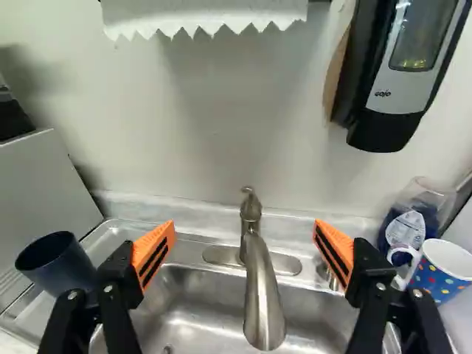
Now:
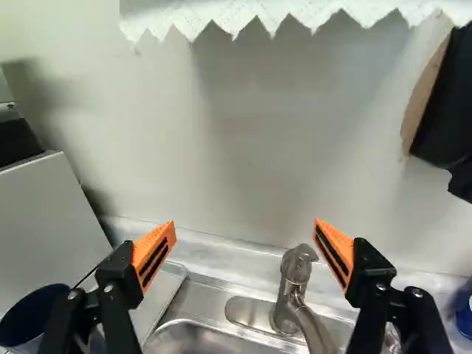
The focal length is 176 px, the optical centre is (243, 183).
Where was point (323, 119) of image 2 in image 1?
[266, 95]
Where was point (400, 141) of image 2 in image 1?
[323, 111]
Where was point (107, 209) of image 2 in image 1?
[97, 184]
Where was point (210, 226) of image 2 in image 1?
[188, 191]
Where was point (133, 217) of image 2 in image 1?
[120, 188]
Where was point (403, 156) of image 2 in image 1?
[326, 123]
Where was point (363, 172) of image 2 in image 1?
[300, 137]
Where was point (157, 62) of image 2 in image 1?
[132, 48]
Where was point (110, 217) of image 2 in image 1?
[100, 190]
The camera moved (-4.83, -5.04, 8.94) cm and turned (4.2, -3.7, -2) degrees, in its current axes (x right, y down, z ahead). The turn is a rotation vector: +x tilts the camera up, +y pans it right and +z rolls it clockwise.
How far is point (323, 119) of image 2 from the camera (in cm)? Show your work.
Match in image 1: (266, 95)
Lens distortion: small
Corrected for the turn = (266, 95) rotated by (-4.2, 3.7, 2) degrees = (280, 111)
Shift in x = 280 − 323 = -43 px
Pixels from centre = 280 − 243 = 37 px
Depth = (focal length × move right − pixels from centre × move ahead) / shift = (176 × (-4.83) − 37 × 8.94) / (-43) = (-850.08 − 330.78) / (-43) = -1180.86 / (-43) = 27.5 cm
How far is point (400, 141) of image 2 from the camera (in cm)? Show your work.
Match in image 1: (323, 111)
Lens distortion: small
Corrected for the turn = (323, 111) rotated by (-4.2, 3.7, 2) degrees = (337, 127)
Shift in x = 337 − 400 = -63 px
Pixels from centre = 337 − 243 = 94 px
Depth = (focal length × move right − pixels from centre × move ahead) / shift = (176 × (-4.83) − 94 × 8.94) / (-63) = (-850.08 − 840.36) / (-63) = -1690.44 / (-63) = 26.8 cm
